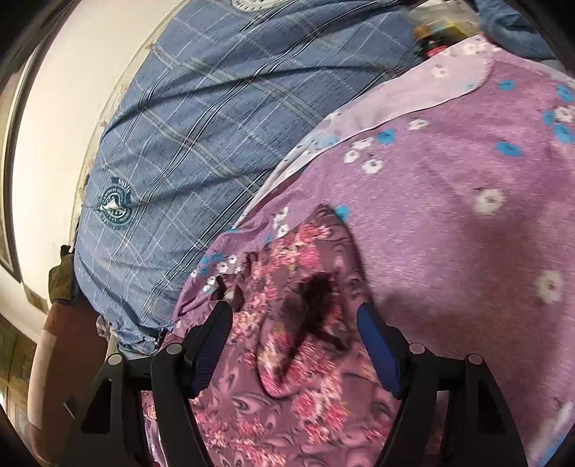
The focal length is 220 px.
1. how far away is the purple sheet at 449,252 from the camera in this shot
About 11.6 cm
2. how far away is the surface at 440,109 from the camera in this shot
About 15.9 cm
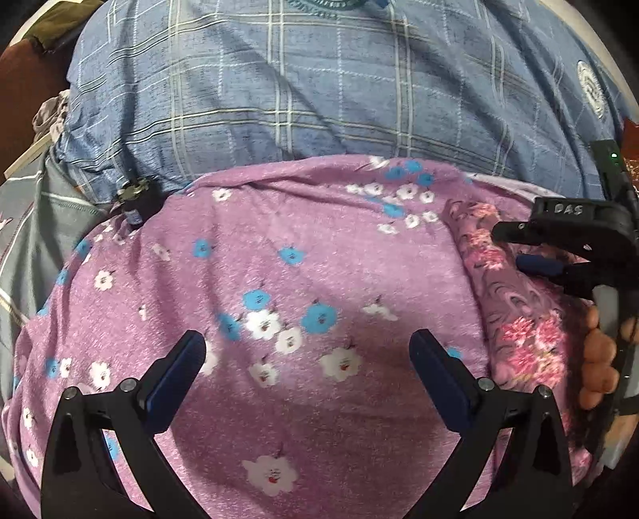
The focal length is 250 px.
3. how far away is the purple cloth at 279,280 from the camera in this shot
About 18.3 cm
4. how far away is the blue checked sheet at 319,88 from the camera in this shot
About 22.9 cm
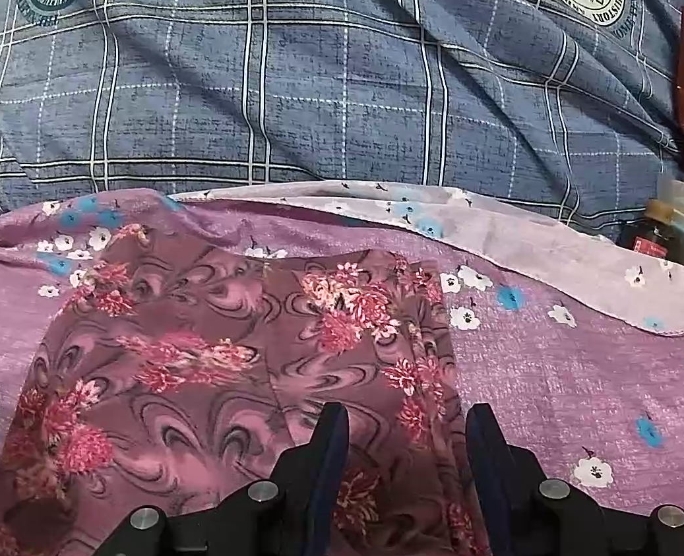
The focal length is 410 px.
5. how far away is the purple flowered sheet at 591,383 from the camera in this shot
About 20.3 cm
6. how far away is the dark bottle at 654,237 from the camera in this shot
About 33.8 cm
